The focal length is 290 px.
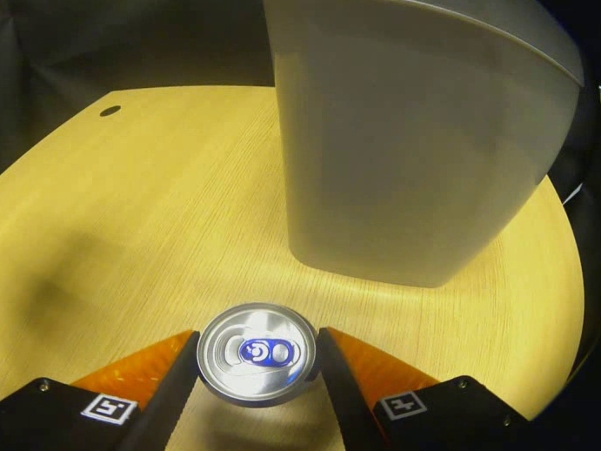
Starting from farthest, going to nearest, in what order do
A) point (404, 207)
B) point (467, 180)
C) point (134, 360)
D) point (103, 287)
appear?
point (103, 287) > point (404, 207) > point (467, 180) > point (134, 360)

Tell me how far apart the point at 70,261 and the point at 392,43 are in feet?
1.203

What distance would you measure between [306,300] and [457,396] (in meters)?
0.179

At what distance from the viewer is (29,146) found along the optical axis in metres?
0.540

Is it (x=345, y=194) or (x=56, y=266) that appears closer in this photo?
(x=345, y=194)

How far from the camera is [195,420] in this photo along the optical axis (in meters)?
0.160

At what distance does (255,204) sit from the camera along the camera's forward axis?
312 millimetres

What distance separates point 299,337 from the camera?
134mm

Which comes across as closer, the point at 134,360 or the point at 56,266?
the point at 134,360

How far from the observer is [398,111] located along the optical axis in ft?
0.384

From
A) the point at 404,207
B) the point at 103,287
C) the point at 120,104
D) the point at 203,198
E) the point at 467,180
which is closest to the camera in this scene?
the point at 467,180

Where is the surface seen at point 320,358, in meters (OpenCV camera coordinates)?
(0.013, 0.080, 0.133)

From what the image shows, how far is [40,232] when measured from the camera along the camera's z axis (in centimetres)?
26.1

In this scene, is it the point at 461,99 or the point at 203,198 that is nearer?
the point at 461,99

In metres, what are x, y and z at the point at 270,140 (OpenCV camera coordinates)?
(-0.041, -0.141, 0.392)

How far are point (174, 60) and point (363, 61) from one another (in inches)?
23.57

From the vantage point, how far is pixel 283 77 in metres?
0.120

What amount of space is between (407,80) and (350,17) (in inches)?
1.56

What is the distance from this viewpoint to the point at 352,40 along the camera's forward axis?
91mm

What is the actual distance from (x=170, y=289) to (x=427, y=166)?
23.8 cm

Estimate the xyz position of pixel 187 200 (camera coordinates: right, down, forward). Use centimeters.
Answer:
(-13.3, -3.3, 30.9)

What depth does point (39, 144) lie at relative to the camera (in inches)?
16.24

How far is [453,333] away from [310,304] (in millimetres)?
144
